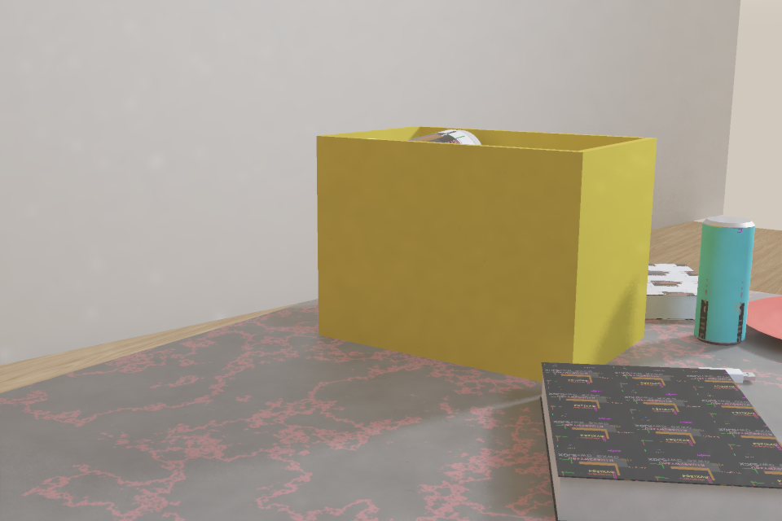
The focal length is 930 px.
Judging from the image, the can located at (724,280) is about 137 millimetres long.
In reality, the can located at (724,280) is 52 millimetres wide.
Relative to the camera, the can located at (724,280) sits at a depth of 979 millimetres.
